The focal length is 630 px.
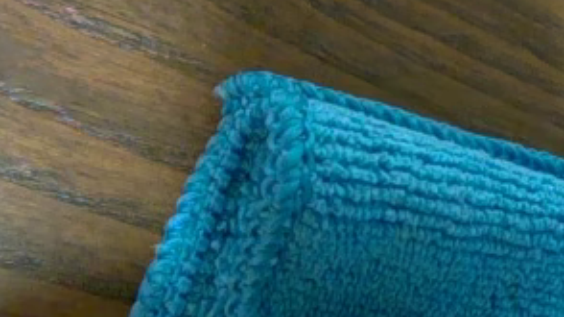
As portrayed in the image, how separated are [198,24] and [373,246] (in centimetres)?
4.1

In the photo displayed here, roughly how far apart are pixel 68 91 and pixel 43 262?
2.3 centimetres

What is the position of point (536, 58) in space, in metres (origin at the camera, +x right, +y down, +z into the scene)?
(0.046, -0.018, 0.108)

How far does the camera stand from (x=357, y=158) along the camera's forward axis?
0.083m

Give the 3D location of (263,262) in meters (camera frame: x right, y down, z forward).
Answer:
(-0.002, 0.013, 0.082)

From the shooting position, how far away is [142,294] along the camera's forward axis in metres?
0.086

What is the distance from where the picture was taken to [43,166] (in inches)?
3.50

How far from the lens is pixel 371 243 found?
85 mm

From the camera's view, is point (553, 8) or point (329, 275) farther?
point (553, 8)

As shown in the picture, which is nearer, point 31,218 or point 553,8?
point 31,218

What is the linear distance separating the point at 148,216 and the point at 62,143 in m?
0.015

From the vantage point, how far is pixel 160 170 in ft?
0.302

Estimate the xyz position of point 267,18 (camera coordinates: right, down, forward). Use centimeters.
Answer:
(-0.2, -2.1, 9.6)

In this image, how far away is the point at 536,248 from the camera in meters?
0.090

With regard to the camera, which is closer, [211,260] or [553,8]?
[211,260]

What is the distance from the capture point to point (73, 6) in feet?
0.297

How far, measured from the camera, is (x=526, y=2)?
0.353ft

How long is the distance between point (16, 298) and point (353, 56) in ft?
0.191

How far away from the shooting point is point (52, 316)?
0.289 ft

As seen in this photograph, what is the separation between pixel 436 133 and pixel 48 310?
0.201 ft
